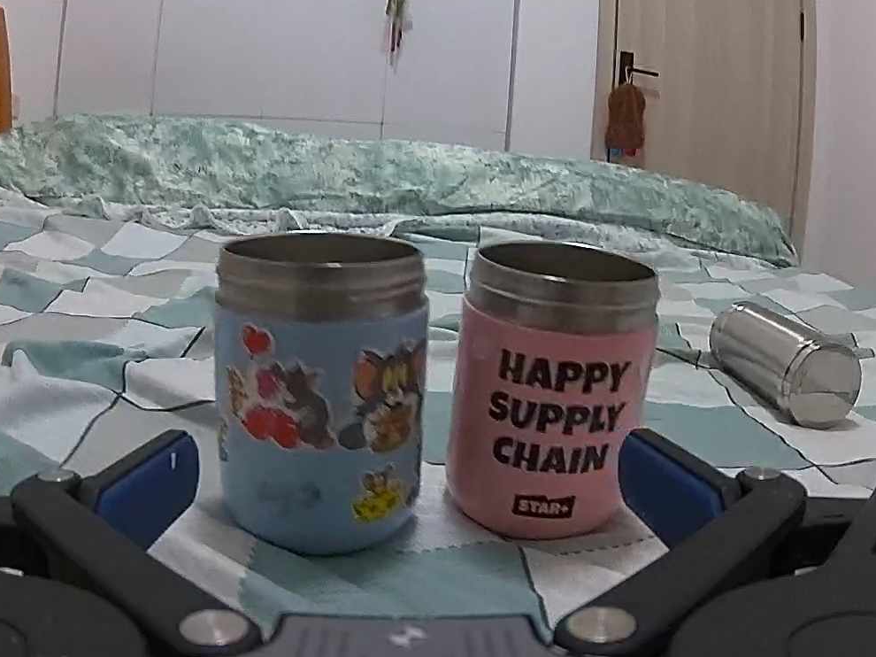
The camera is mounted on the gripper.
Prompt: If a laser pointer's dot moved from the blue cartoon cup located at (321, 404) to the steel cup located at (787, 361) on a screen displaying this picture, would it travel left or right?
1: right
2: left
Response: 1: right

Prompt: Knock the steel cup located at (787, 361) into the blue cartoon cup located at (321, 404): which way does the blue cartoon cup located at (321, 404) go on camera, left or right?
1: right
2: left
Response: 2: left

